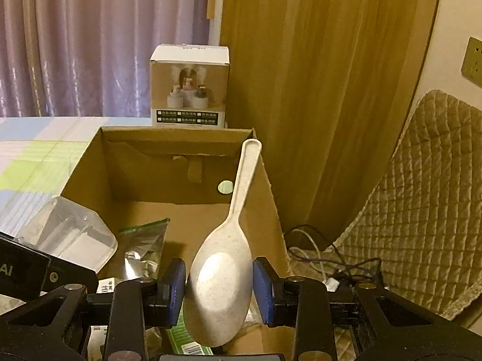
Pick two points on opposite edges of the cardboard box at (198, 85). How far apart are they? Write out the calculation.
Real size ~ 12.9 cm
Edges: (150, 84), (226, 86)
Size in pixels = sqrt((226 - 150)**2 + (86 - 84)**2) = 76 px
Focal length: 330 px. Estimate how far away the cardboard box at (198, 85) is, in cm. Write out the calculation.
Depth = focal length * real size / size in pixels = 330 * 12.9 / 76 = 56.0 cm
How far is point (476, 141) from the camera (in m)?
0.45
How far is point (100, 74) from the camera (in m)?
1.50
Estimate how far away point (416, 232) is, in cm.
58.5
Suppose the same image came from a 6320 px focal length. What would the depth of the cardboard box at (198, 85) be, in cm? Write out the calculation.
Depth = focal length * real size / size in pixels = 6320 * 12.9 / 76 = 1072.7 cm
